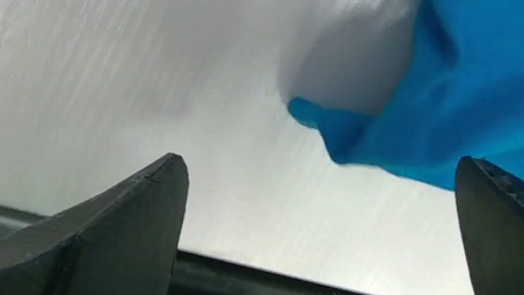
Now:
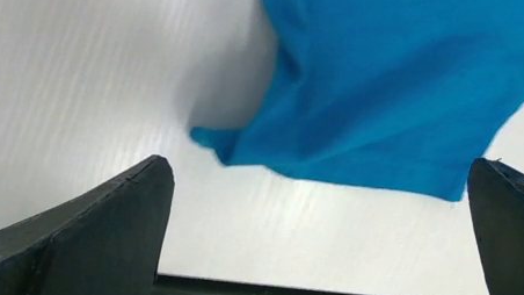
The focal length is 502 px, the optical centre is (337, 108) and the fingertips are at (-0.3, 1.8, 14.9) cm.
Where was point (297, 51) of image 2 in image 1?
[454, 25]
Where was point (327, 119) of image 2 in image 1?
[461, 118]
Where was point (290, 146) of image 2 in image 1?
[414, 145]
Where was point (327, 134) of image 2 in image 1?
[458, 137]
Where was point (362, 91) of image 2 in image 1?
[510, 88]
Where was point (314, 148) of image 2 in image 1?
[441, 152]
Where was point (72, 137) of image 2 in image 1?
[145, 90]
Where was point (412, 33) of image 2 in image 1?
out of view
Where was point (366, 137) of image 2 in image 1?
[501, 146]
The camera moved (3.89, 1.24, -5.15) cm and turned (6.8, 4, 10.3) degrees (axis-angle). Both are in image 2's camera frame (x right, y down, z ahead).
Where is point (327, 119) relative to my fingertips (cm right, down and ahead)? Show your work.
In image 1: (461, 118)
Lens distortion: small
Without the rotation = (461, 118) rotated by (-6.8, -4, -10.3) degrees = (430, 158)
Shift in x = 430 - 327 = 103 px
Pixels from centre = 430 - 337 = 93 px
Depth = (focal length × move right - pixels from centre × move ahead) / shift = (502 × 3.89 - 93 × (-5.15)) / 103 = (1952.78 - (-478.95)) / 103 = 2431.73 / 103 = 23.6 cm
Right of the camera = (x - centre x) × depth / focal length = (327 - 337) × 23.6 / 502 = -0.5 cm
Down from the camera = (y - centre y) × depth / focal length = (119 - 108) × 23.6 / 502 = 0.5 cm
Offset = (right, down, depth) - fingertips = (-0.5, 0.5, 23.6) - (-0.3, 1.8, 14.9) = (-0.2, -1.3, 8.7) cm
Between the fingers? no
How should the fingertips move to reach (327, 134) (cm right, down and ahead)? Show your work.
In image 1: (458, 137)
Lens distortion: small
Without the rotation = (458, 137) rotated by (-6.8, -4, -10.3) degrees = (431, 177)
Shift in x = 431 - 327 = 104 px
Pixels from centre = 431 - 337 = 94 px
Depth = (focal length × move right - pixels from centre × move ahead) / shift = (502 × 3.89 - 94 × (-5.15)) / 104 = (1952.78 - (-484.1)) / 104 = 2436.88 / 104 = 23.4 cm
Right of the camera = (x - centre x) × depth / focal length = (327 - 337) × 23.4 / 502 = -0.5 cm
Down from the camera = (y - centre y) × depth / focal length = (134 - 108) × 23.4 / 502 = 1.2 cm
Offset = (right, down, depth) - fingertips = (-0.5, 1.2, 23.4) - (-0.3, 1.8, 14.9) = (-0.2, -0.6, 8.5) cm
Between the fingers? no
